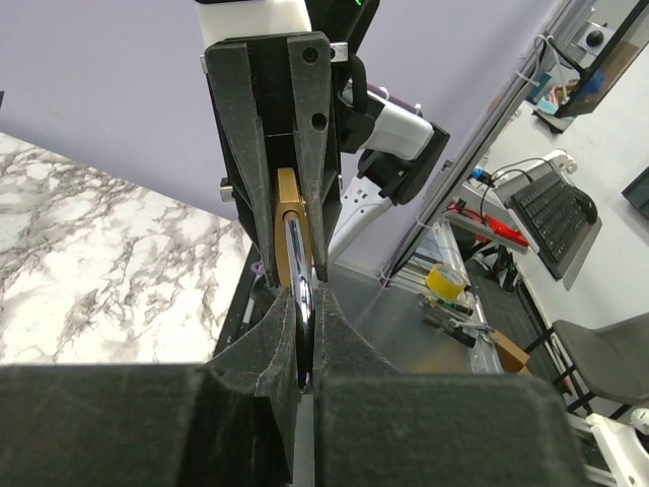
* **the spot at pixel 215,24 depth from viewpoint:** 0.208 meters
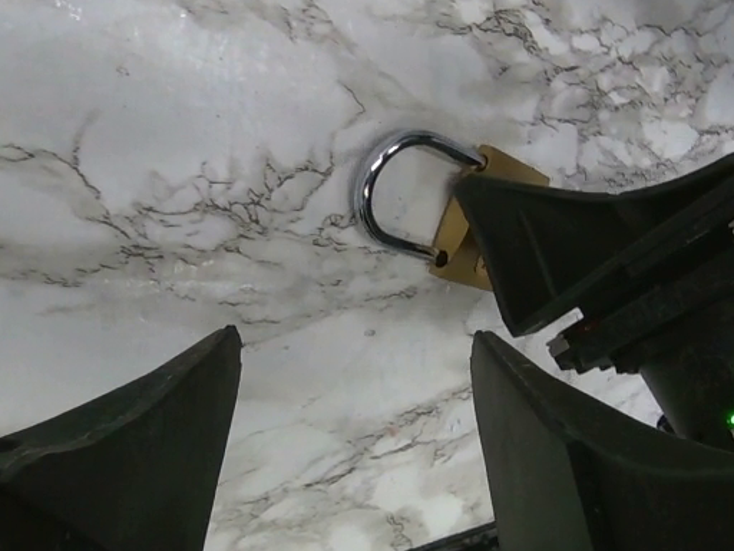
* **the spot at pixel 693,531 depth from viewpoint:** 0.052 meters
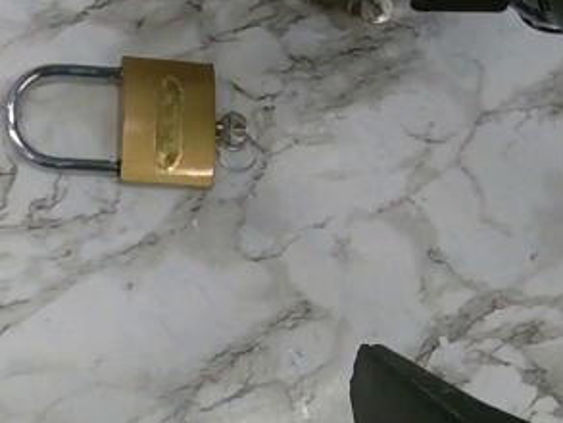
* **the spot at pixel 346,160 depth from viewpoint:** 0.451 meters
